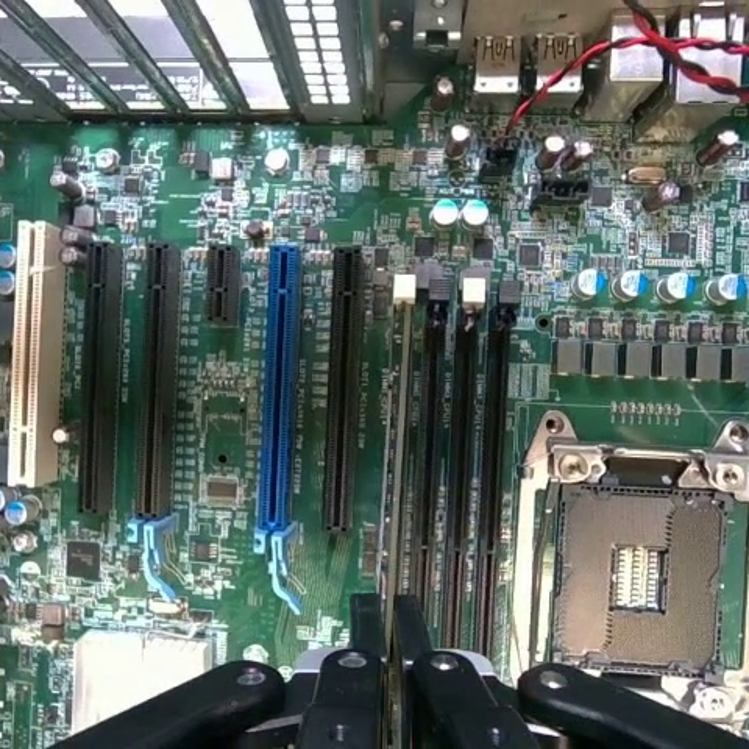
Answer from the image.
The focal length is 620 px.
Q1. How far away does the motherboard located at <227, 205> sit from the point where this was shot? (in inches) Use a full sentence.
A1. In camera coordinates, the motherboard located at <227, 205> has a depth of 8.1 in.

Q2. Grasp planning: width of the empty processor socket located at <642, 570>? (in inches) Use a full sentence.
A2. The real-world width of the empty processor socket located at <642, 570> is close to 2.0 in.

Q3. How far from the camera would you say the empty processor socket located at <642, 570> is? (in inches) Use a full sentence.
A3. In camera coordinates, the empty processor socket located at <642, 570> has a depth of 7.6 in.

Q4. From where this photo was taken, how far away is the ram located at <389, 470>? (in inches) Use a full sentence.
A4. The scene depth at the ram located at <389, 470> is 7.9 in.

